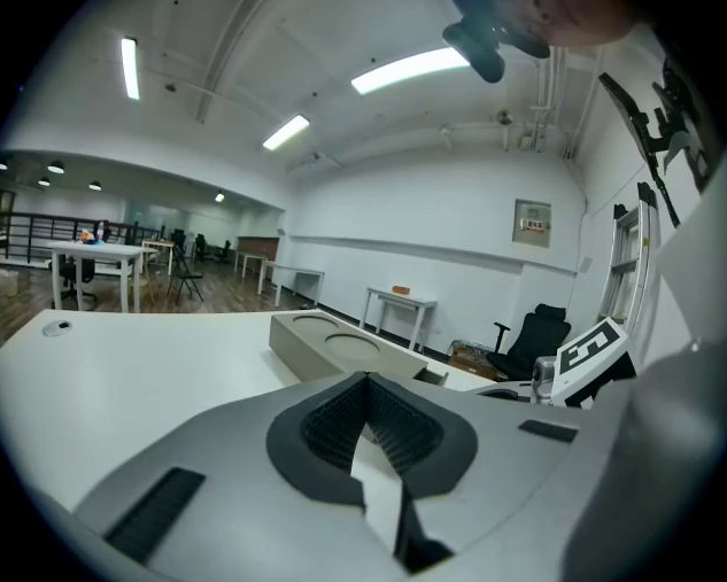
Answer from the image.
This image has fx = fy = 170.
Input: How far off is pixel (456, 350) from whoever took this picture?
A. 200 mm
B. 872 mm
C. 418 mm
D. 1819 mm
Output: D
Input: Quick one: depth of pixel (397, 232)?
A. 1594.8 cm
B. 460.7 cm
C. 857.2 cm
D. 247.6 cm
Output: D
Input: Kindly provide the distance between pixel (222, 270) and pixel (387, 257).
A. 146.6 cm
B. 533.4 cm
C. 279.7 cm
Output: B
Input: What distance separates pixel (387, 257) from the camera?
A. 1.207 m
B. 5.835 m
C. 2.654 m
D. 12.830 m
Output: C
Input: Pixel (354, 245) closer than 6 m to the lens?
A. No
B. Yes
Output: B
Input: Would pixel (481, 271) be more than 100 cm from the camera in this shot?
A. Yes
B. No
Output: A
